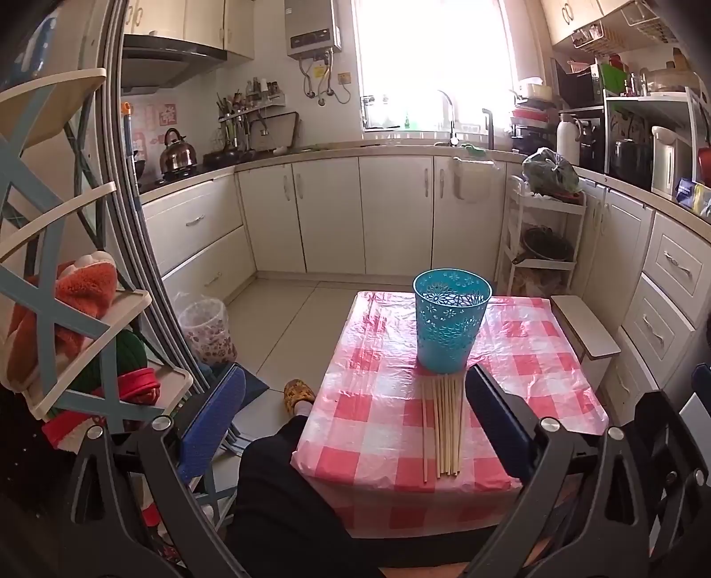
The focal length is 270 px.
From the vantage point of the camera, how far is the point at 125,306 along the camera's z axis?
284mm

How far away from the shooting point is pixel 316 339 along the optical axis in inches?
49.18

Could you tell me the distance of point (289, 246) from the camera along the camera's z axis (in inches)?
63.09

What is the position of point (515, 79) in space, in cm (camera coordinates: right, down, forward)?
(110.5, -142.3, 119.7)

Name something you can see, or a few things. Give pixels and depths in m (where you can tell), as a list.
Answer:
- bag (206, 331): 0.959 m
- teal perforated plastic cup (450, 326): 0.404 m
- shelf rack (89, 338)
- white stool (586, 329): 0.715 m
- red-and-white checked cover (382, 427): 0.382 m

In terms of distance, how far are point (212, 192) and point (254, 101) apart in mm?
872

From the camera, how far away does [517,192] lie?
971mm

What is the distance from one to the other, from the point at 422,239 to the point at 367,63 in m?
1.313

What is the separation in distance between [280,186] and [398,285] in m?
0.875

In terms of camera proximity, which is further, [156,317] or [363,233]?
[363,233]

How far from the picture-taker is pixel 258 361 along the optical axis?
1.132 m

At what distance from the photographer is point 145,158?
120.5 centimetres

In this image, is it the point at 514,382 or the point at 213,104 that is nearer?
the point at 514,382

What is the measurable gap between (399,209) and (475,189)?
0.404m

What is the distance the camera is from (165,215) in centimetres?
97.4

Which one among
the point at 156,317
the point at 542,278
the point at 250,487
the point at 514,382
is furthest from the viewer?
the point at 542,278

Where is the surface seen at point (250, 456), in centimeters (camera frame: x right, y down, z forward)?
(-15.7, 25.6, 34.0)

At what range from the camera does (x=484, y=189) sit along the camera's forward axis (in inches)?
42.58
